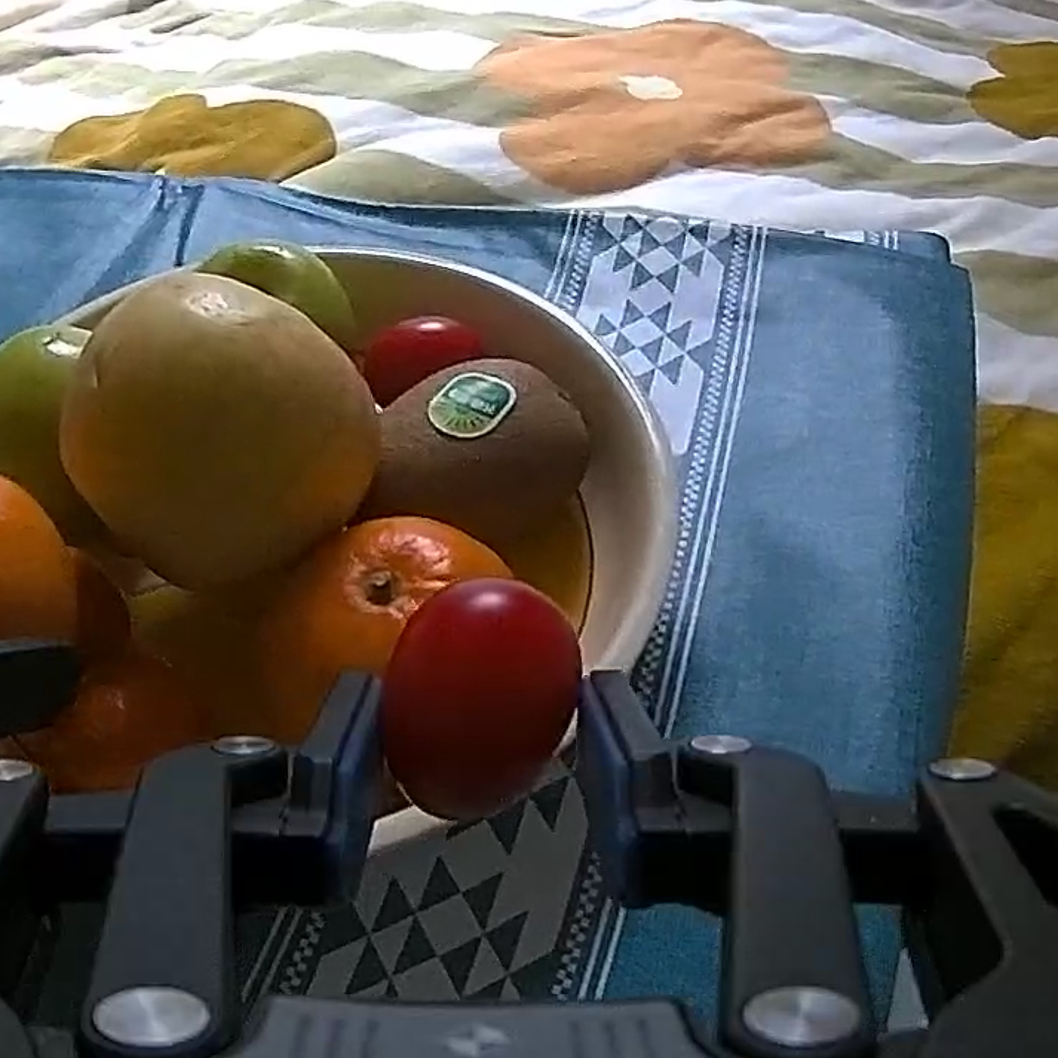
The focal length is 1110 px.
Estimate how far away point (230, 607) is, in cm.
23.8
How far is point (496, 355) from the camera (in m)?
0.320
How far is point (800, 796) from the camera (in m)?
0.088
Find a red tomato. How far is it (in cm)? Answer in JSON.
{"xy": [481, 701], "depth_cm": 13.5}
